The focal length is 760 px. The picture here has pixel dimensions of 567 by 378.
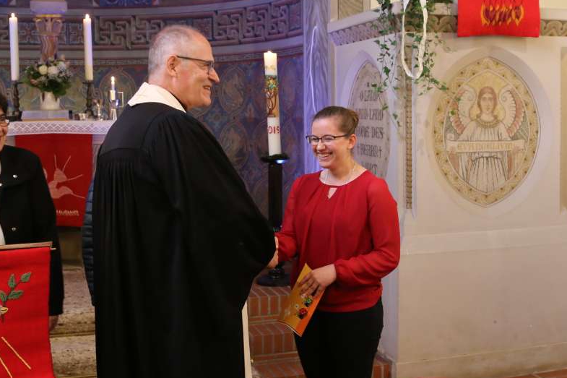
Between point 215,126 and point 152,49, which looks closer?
point 152,49

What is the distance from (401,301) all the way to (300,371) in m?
0.74

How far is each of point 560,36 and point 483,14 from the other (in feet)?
2.27

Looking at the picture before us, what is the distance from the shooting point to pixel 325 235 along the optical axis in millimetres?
3024

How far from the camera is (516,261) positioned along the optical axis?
488 cm

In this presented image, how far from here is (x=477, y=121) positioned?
4.79 meters

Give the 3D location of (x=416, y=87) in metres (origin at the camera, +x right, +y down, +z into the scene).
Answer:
(0.82, -0.62, 4.59)

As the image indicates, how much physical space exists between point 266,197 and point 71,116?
2.81 metres

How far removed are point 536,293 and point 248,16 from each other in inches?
189

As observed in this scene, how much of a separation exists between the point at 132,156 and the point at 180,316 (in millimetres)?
520

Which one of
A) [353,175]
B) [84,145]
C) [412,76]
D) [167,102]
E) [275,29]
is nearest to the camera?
[167,102]

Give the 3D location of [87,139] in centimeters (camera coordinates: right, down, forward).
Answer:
(-151, -38, 592)

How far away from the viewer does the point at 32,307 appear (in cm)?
268

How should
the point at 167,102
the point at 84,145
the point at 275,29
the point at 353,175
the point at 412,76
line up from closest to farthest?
the point at 167,102 < the point at 353,175 < the point at 412,76 < the point at 84,145 < the point at 275,29

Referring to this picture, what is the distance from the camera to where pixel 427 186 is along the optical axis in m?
4.70

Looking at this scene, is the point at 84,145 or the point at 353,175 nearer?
the point at 353,175

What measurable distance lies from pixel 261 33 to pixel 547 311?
4.63m

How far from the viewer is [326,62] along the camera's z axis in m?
5.97

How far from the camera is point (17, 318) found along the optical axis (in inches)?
105

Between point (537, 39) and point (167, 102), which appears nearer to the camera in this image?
point (167, 102)

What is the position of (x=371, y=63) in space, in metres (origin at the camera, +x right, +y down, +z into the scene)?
(0.59, -0.84, 4.99)

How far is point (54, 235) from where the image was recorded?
334 centimetres

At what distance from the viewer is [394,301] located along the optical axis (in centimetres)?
468
